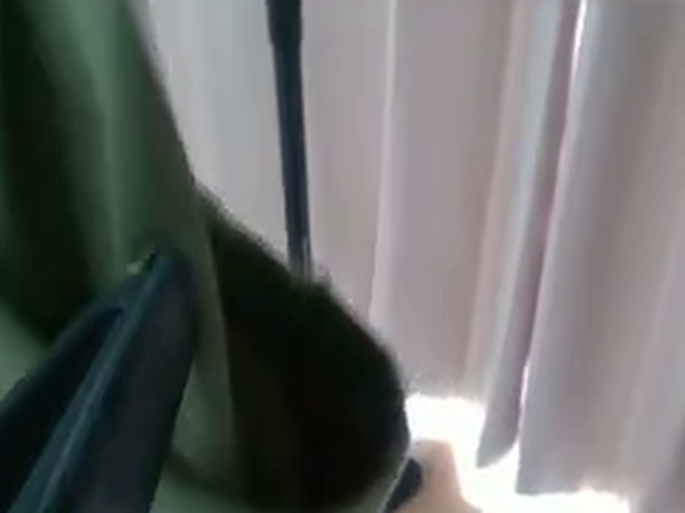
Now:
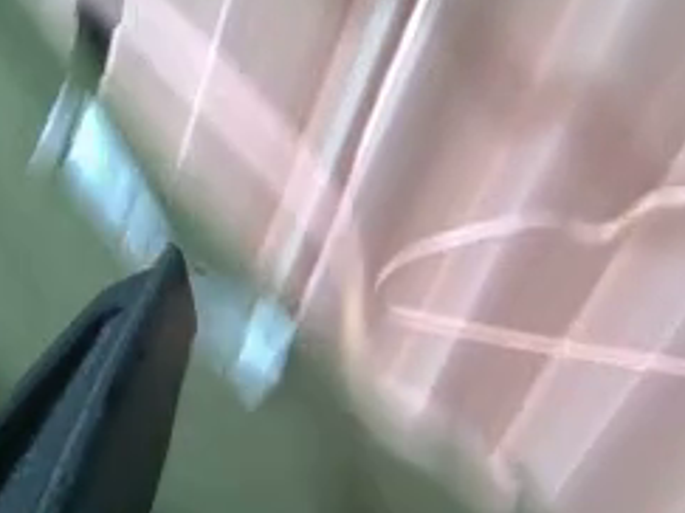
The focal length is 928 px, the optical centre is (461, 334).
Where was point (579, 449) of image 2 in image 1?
out of view
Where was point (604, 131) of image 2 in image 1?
out of view
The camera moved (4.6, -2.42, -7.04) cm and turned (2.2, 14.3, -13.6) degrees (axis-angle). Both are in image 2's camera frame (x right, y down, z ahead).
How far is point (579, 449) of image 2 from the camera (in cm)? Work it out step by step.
Same point in image 1: out of view, so can't triangulate
Depth by eye ~ 83.3 cm
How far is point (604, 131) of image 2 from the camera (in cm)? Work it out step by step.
Same point in image 1: out of view, so can't triangulate
Depth by eye ~ 68.1 cm
